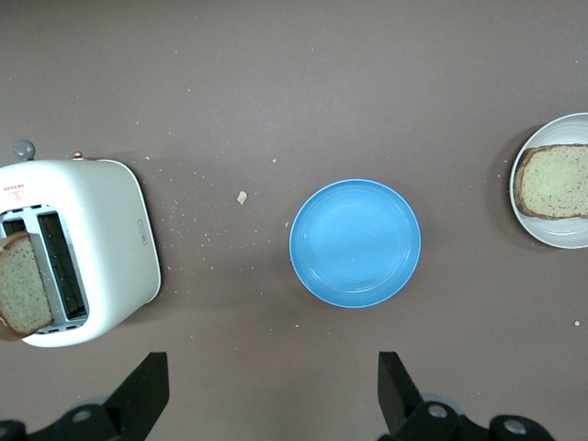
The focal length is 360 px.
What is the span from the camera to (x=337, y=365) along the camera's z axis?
591mm

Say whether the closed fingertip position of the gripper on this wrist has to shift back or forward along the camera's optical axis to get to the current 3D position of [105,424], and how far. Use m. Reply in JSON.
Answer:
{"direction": "back", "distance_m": 0.065}

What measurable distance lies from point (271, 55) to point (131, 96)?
0.218m

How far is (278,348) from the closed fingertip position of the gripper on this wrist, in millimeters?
448

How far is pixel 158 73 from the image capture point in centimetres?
52.6

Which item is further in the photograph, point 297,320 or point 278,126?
point 297,320

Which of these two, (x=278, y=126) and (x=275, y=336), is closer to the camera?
(x=278, y=126)

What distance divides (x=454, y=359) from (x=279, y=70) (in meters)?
0.537

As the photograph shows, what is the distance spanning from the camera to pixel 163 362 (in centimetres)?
14.6

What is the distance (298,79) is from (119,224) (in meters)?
0.322

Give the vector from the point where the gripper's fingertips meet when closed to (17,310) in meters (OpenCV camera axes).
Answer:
(-0.283, 0.028, 0.207)

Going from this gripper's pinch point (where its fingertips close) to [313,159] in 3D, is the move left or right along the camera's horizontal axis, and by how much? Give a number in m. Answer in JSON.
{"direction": "right", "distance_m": 0.036}

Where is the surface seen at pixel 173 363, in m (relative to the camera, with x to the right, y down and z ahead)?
(-0.208, 0.234, 0.597)

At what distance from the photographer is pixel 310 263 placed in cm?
55.8

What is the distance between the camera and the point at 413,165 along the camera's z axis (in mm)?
539

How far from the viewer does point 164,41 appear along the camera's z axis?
51.9cm

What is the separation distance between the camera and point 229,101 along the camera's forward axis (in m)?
0.530

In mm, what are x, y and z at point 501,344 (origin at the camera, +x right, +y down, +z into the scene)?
(335, 198, 579)

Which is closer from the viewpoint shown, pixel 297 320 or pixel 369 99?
pixel 369 99

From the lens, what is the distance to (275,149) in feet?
1.771

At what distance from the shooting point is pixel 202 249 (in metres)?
0.566

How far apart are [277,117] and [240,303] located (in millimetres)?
299

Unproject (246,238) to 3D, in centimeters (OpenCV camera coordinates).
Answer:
(-7.9, 2.2, 56.2)

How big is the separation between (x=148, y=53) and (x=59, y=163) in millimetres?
223

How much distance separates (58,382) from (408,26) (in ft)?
2.637
